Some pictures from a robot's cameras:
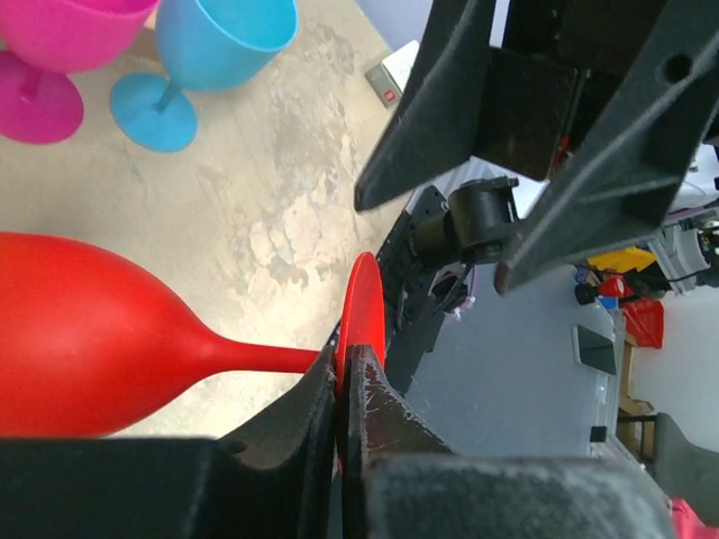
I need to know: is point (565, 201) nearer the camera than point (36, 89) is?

Yes

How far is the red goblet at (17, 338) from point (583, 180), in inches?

About 6.9 inches

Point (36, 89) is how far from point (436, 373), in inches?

About 18.7 inches

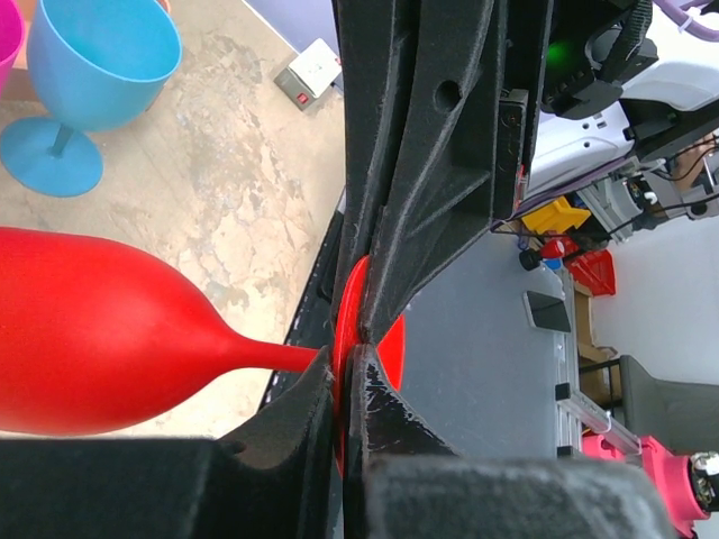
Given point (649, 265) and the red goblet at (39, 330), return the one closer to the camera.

The red goblet at (39, 330)

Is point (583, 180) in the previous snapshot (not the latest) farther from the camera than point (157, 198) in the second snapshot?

No

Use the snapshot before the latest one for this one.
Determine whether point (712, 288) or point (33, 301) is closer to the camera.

Point (33, 301)

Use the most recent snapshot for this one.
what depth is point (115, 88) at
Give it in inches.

About 11.8 inches

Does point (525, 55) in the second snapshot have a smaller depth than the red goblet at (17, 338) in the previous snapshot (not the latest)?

No

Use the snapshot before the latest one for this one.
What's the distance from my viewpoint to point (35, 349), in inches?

About 5.7 inches

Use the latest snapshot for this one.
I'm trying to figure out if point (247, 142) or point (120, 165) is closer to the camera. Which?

Point (120, 165)

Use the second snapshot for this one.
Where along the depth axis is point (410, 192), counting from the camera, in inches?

About 5.8 inches

